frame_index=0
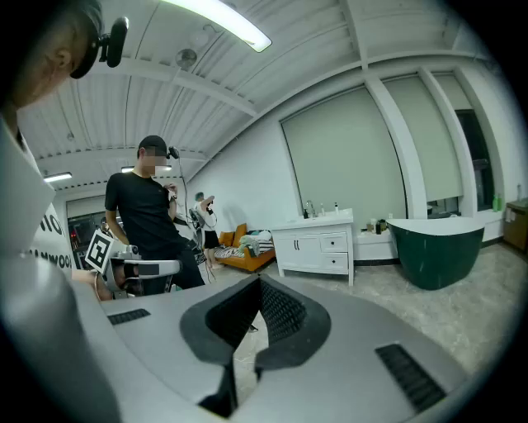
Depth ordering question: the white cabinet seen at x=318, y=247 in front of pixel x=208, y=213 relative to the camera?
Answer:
Yep.
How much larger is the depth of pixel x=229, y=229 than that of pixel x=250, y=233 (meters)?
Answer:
0.56 metres.
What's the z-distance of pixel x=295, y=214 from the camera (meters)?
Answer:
1.93 metres.
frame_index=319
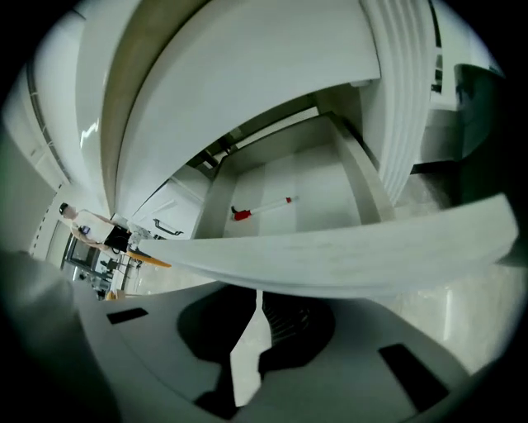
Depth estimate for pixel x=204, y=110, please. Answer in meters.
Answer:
0.08 metres.
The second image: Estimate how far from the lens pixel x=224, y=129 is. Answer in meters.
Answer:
0.10 metres.
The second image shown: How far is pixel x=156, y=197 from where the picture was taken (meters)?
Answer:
0.22 metres.
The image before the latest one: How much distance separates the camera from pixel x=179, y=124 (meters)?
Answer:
1.73 metres.
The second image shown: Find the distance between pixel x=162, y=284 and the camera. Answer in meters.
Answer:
1.16 metres.
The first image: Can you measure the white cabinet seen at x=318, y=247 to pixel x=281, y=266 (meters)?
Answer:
0.63 metres.
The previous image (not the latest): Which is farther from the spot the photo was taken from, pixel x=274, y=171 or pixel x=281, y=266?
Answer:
Pixel x=274, y=171.
